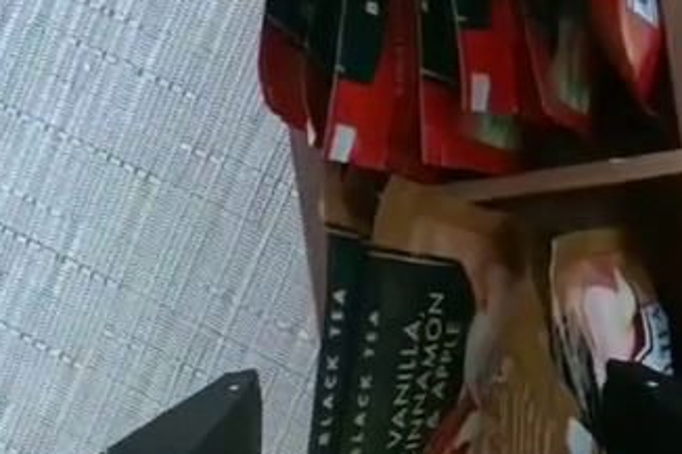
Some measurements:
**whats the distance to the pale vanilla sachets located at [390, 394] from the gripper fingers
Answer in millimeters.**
7 millimeters.

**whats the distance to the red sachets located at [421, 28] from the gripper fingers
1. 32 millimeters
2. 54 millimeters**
2.

